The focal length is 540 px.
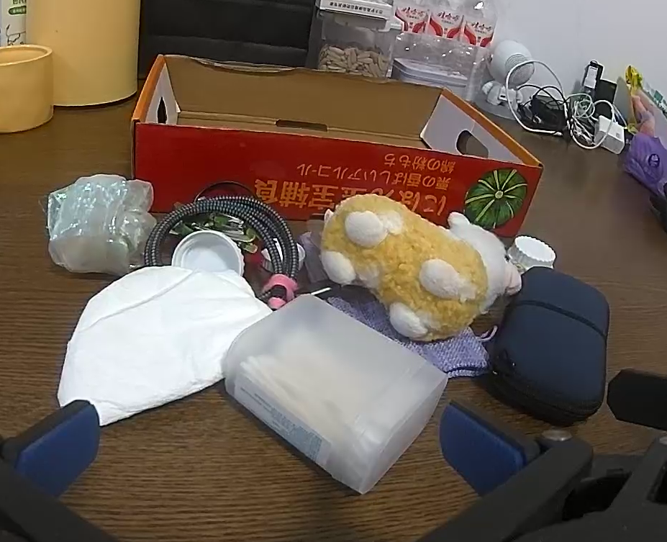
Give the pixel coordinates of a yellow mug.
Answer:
(7, 91)

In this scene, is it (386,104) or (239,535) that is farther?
(386,104)

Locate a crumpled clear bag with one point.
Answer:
[98,229]

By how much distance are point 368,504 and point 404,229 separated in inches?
5.86

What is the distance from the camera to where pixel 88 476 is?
198mm

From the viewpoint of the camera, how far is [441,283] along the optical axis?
0.276 metres

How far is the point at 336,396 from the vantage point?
214 mm

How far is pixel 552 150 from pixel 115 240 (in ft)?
2.260

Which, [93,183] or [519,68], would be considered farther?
[519,68]

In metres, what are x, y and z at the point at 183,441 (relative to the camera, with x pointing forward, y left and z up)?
(0.226, 0.066, -0.077)

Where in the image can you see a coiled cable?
(227, 224)

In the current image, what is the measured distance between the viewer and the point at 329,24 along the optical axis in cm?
68.3

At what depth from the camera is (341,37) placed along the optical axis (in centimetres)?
70.0

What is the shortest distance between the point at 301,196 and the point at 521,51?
631 mm

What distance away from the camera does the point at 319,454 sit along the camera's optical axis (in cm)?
21.6

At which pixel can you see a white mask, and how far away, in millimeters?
[159,350], 246 millimeters

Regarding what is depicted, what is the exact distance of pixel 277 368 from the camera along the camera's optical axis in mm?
223

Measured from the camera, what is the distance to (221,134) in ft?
1.162

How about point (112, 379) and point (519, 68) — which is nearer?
point (112, 379)

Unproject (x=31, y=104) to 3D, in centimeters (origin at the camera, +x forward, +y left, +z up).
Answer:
(47.0, 30.5, 17.3)

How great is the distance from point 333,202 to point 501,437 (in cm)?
30.8

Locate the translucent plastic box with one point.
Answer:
(337, 389)
